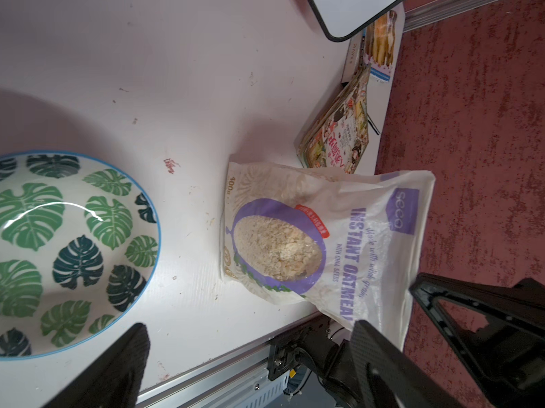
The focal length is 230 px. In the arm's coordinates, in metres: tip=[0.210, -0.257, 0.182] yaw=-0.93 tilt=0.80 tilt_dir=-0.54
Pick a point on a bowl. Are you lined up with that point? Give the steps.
Bowl: pixel (42, 227)
Going straight down, the gripper lands at: (143, 247)
Offset right in the image ≈ -0.057 m
Offset up in the image ≈ 0.020 m
Image right, in the arm's axes = (cos(yaw), sin(yaw)) = (cos(-0.93), sin(-0.93)) = (0.598, -0.802)
Image up, in the arm's axes = (-sin(yaw), cos(yaw)) = (0.802, 0.598)
Move = offset right × image right + offset up × image up = -0.057 × (0.598, -0.802) + 0.020 × (0.802, 0.598) = (-0.018, 0.058) m
Target = tip + move = (0.210, -0.257) + (-0.018, 0.058) = (0.192, -0.199) m
Length of the move = √((-0.018)² + 0.058²) = 0.061 m
Lined up (within 0.02 m)? 0.061 ≥ 0.02, so no
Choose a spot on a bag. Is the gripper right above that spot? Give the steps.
Bag: pixel (322, 237)
Going straight down, the gripper lands at: (143, 247)
Offset right in the image ≈ 0.119 m
Offset up in the image ≈ 0.002 m
Image right, in the arm's axes = (cos(yaw), sin(yaw)) = (cos(-0.93), sin(-0.93)) = (0.598, -0.802)
Image up, in the arm's axes = (-sin(yaw), cos(yaw)) = (0.802, 0.598)
Move = offset right × image right + offset up × image up = 0.119 × (0.598, -0.802) + 0.002 × (0.802, 0.598) = (0.073, -0.094) m
Target = tip + move = (0.210, -0.257) + (0.073, -0.094) = (0.283, -0.351) m
Length of the move = √(0.073² + (-0.094)²) = 0.119 m
Lined up (within 0.02 m)? 0.119 ≥ 0.02, so no
